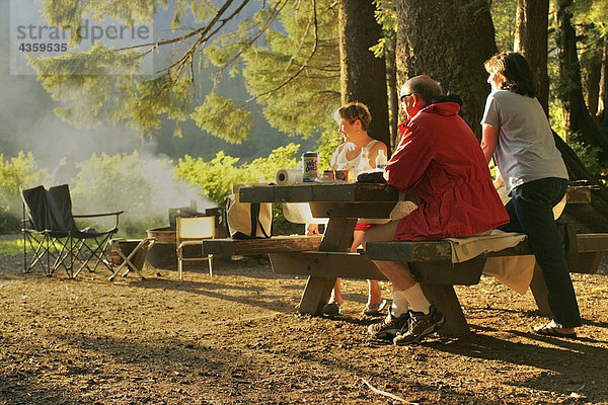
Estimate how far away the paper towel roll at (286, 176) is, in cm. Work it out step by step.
Edge pixels: (274, 177), (302, 177)
True size ≈ 15.0 cm
Size in the image = 302 - 274 = 28 px
Focal length ≈ 810 px
Depth = focal length × true size / size in the image = 810 × 15.0 / 28 = 433.9 cm
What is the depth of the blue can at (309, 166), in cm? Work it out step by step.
Edge pixels: (310, 151), (310, 182)
True size ≈ 16.8 cm
Size in the image = 182 - 151 = 31 px
Depth = focal length × true size / size in the image = 810 × 16.8 / 31 = 439.0 cm
